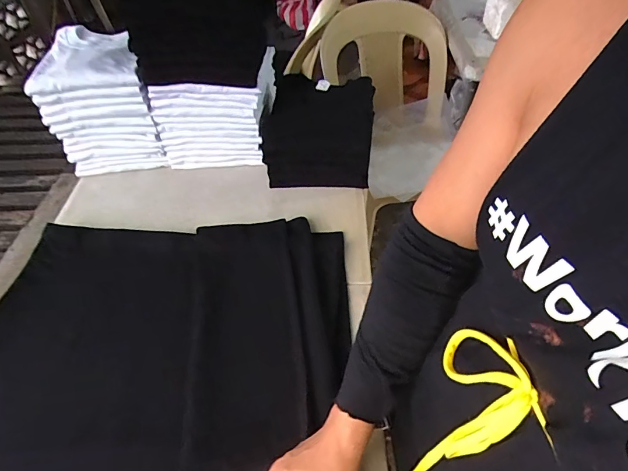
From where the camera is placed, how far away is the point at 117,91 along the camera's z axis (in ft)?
2.57

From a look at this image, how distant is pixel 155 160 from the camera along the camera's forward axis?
0.90 metres

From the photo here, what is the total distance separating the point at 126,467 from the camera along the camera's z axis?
0.50 m

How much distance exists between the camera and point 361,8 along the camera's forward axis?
4.348 ft

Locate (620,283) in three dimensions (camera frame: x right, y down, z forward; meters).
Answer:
(0.141, 0.022, 0.168)

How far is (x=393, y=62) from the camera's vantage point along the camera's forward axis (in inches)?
56.67

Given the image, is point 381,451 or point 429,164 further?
point 429,164

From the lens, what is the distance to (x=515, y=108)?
0.24 meters

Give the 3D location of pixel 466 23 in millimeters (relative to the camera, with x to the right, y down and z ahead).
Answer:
(544, -753, 1356)

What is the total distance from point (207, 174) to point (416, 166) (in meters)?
0.73

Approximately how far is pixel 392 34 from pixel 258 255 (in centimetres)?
108.0

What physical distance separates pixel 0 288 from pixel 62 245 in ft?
4.37

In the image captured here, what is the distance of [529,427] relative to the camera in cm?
23.8

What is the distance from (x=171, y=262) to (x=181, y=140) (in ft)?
0.95

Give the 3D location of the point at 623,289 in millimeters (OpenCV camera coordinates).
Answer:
(141, 25, 168)

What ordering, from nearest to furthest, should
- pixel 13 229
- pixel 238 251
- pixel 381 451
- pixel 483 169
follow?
pixel 483 169 < pixel 381 451 < pixel 238 251 < pixel 13 229

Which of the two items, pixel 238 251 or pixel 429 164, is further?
pixel 429 164

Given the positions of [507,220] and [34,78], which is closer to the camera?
[507,220]

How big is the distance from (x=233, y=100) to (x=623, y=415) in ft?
2.53

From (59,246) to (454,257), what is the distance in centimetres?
69.8

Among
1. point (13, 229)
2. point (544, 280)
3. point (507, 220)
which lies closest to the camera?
point (544, 280)

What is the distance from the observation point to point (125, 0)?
0.69 metres

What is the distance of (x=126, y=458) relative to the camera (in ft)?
1.65
